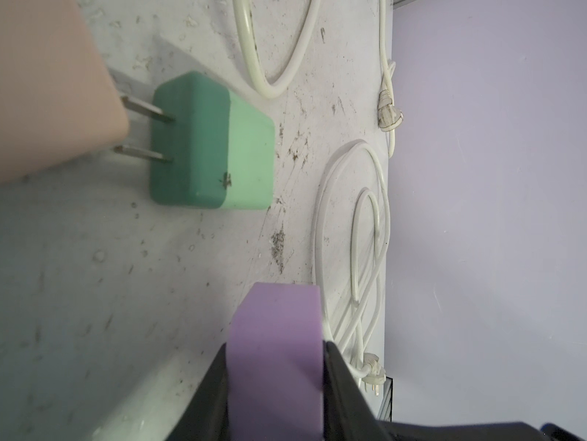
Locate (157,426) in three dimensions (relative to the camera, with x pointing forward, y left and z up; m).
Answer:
(0.096, 0.054, -0.076)

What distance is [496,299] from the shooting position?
45.0 centimetres

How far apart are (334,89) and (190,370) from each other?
233 mm

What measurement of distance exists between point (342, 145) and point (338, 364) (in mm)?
214

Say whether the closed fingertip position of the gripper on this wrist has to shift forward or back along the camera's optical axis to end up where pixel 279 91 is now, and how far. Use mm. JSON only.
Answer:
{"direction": "forward", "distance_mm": 50}

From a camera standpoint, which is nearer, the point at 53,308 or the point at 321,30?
the point at 53,308

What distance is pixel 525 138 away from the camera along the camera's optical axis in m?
0.42

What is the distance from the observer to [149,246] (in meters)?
0.09

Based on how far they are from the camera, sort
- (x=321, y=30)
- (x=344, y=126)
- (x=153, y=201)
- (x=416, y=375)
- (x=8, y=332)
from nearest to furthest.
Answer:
1. (x=8, y=332)
2. (x=153, y=201)
3. (x=321, y=30)
4. (x=344, y=126)
5. (x=416, y=375)

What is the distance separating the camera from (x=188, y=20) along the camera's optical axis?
0.325ft

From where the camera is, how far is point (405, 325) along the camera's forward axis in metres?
0.52

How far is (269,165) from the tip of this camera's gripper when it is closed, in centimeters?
7.4

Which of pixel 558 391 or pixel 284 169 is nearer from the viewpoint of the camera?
pixel 284 169

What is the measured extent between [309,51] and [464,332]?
51.8 centimetres

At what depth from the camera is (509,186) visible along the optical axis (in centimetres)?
43.2

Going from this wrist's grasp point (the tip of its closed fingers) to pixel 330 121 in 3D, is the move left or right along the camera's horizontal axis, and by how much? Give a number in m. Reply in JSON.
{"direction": "right", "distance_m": 0.040}

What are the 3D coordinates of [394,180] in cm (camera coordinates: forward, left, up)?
(51.2, -20.2, 7.5)

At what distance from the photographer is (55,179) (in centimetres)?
6.6

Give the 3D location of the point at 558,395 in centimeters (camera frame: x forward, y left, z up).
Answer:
(42.2, -41.8, -25.8)

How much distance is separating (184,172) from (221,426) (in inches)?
2.93

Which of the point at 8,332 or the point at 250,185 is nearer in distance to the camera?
the point at 8,332

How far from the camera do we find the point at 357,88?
0.947ft

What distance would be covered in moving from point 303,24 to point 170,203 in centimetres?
16.7

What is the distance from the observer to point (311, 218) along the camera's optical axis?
20.3 cm

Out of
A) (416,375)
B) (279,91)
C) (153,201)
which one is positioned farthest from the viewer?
(416,375)

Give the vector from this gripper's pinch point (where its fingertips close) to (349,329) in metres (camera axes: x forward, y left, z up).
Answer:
(0.172, -0.065, -0.057)

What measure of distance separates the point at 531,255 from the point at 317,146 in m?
0.44
